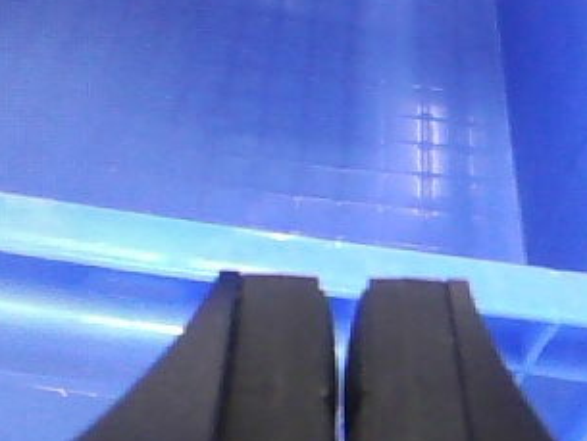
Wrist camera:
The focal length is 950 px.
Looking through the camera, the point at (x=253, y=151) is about 44.9 cm away.
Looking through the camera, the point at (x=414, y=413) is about 9.4 cm away.
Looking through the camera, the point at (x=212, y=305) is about 11.0 cm away.
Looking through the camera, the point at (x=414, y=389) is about 9.7 cm away.
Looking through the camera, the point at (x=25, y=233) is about 20.4 cm away.
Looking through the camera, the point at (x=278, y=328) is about 10.8 cm away.
